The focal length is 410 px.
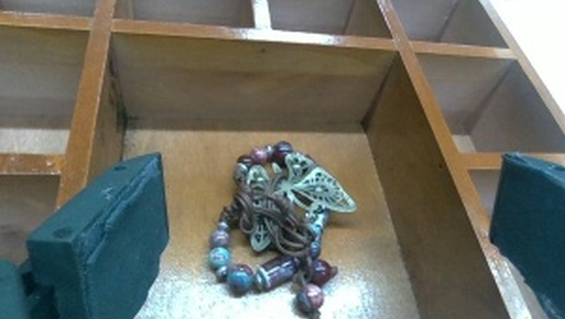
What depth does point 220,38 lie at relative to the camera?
16.5 cm

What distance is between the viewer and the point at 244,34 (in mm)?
168

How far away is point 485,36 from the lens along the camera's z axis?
0.704 feet

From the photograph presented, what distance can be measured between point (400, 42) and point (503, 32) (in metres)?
0.064

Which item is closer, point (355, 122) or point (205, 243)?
point (205, 243)

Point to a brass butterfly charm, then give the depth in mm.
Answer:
[318, 188], 177 mm

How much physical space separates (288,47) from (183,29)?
0.043m

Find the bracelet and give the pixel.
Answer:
(331, 263)

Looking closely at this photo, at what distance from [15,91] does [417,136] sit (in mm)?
168

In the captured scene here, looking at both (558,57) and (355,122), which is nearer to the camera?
(355,122)

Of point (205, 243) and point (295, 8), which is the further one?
point (295, 8)

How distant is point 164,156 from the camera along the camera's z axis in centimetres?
18.4

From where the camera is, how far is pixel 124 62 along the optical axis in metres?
0.168

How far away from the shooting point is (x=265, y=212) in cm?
16.2

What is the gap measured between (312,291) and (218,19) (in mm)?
155

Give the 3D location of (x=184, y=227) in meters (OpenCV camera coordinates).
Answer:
(-0.040, 0.028, 0.166)

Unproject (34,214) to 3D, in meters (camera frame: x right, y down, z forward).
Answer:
(-0.081, 0.018, 0.134)

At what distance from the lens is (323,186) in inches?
6.98

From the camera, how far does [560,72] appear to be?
295 mm
